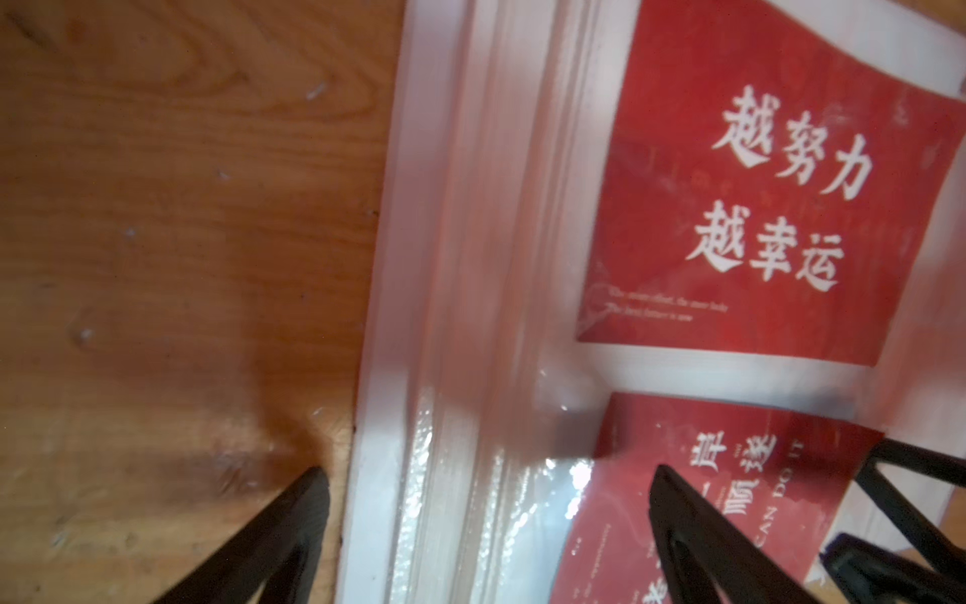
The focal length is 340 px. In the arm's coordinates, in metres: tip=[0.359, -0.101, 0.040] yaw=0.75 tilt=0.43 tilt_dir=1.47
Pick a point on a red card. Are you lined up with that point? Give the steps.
Red card: pixel (780, 160)
Going straight down, the gripper lands at: (469, 454)
Gap right in the image ≈ 0.096 m
Gap up in the image ≈ 0.087 m
Image right, in the arm's axes = (cos(yaw), sin(yaw)) = (cos(0.75), sin(0.75)) = (0.732, 0.682)
Image up, in the arm's axes = (-sin(yaw), cos(yaw)) = (-0.682, 0.732)
Move = gap right · image right + gap up · image up = 0.096 · (0.732, 0.682) + 0.087 · (-0.682, 0.732) = (0.011, 0.129) m
Target = tip + move = (0.359, -0.101) + (0.011, 0.129) = (0.370, 0.028) m
Length of the move = √(0.011² + 0.129²) = 0.129 m
Lined up (within 0.02 m)? 0.129 ≥ 0.02, so no
